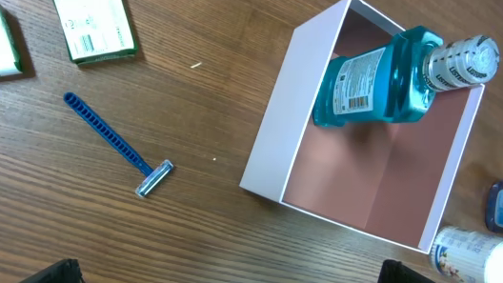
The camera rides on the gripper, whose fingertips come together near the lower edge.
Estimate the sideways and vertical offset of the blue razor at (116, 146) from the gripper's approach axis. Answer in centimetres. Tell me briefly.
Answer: It's 10.8 centimeters to the left and 4.0 centimeters down.
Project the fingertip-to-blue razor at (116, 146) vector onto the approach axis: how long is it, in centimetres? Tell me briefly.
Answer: That'd be 19.9 centimeters.
